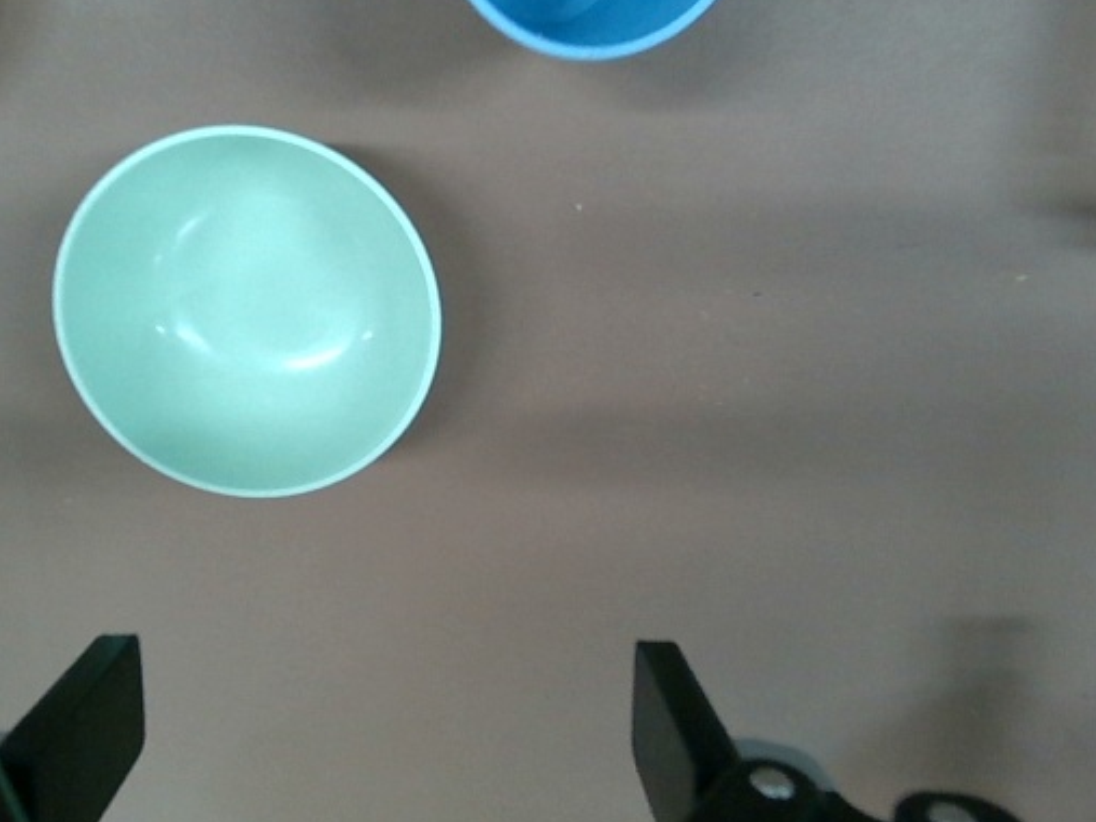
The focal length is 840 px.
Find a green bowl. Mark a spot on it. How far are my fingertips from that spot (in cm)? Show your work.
Where the fingertips would meet: at (395, 658), depth: about 16.4 cm
Green bowl: at (245, 297), depth: about 34.1 cm
Forward = object depth - fingertip depth = 34.1 - 16.4 = 17.7 cm
Right of the fingertips: about -7.3 cm
Down from the fingertips: about -8.3 cm
Distance = sqrt(forward^2 + right^2 + down^2) = sqrt(17.7^2 + (-7.3)^2 + (-8.3)^2) = 20.9 cm
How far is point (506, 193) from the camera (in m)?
0.335
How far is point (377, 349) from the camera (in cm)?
33.3
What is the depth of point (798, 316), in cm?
35.1
